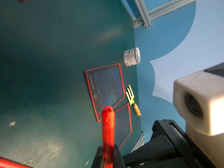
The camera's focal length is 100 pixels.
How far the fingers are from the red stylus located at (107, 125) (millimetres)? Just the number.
31
